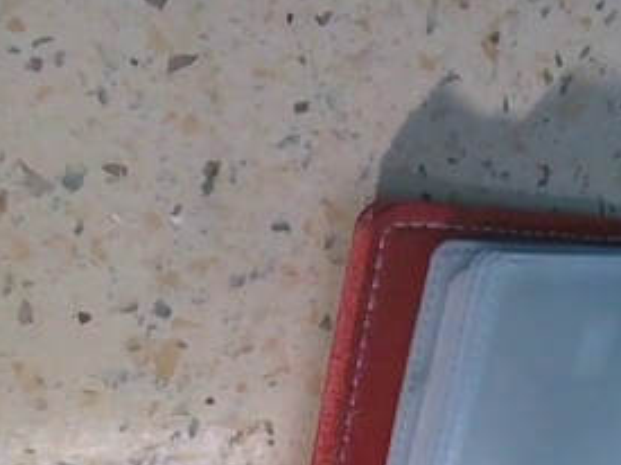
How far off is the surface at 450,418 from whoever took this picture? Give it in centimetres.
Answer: roughly 13.3 cm
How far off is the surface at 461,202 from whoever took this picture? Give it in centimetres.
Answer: roughly 13.6 cm
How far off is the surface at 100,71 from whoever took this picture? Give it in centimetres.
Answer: roughly 10.2 cm
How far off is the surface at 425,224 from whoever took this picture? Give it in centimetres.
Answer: roughly 12.4 cm
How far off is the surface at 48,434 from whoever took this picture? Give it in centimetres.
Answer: roughly 10.9 cm
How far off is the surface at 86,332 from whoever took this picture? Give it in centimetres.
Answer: roughly 10.8 cm
